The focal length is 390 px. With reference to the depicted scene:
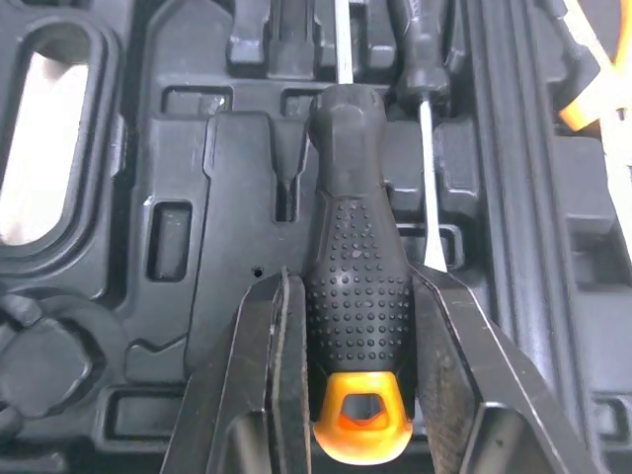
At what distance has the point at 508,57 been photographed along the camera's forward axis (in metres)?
0.15

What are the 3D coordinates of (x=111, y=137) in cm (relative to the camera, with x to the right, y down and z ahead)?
(-7.3, -3.6, 13.6)

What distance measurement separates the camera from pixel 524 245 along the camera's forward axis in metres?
0.13

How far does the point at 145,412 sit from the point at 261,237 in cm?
6.8

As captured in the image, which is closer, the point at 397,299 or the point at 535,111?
the point at 397,299

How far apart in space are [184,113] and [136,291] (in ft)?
0.24

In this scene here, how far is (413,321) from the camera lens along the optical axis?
80 millimetres

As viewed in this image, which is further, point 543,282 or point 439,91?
point 439,91

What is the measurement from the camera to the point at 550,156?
0.13 meters

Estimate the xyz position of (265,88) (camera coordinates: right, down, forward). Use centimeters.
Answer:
(-2.1, -6.1, 15.7)

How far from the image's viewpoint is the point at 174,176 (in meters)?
0.15

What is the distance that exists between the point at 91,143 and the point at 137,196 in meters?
0.02

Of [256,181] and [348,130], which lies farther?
[256,181]

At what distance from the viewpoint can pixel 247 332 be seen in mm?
64

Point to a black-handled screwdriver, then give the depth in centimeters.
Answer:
(355, 227), 8.4 centimeters

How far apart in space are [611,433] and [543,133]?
4.01 inches

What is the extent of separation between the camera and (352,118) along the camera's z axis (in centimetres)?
9.1

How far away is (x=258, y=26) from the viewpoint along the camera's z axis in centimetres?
15.3
